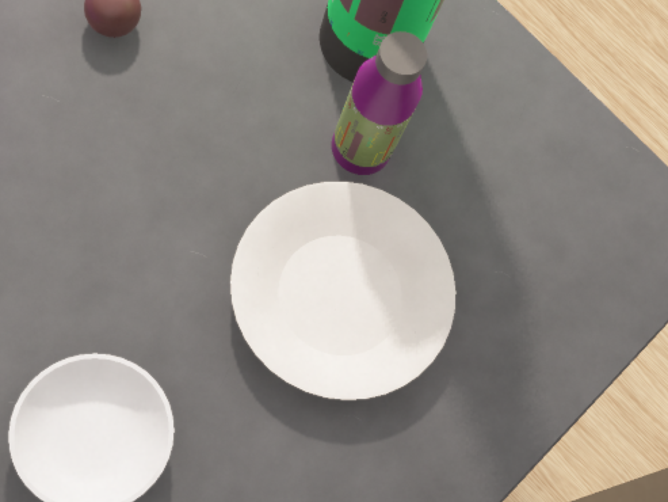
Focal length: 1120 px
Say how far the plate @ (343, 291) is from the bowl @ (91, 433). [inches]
Approximately 7.6 in.
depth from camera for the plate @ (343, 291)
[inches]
Somewhere near 30.4 in.
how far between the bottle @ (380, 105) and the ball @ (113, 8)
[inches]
Straight line: 8.1 in.
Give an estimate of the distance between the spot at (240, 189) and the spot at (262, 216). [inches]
About 1.5 in.
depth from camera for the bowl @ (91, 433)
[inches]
About 28.1 in.
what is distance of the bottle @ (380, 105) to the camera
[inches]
I'd say 28.1 in.
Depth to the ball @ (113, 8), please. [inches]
Close to 30.7 in.
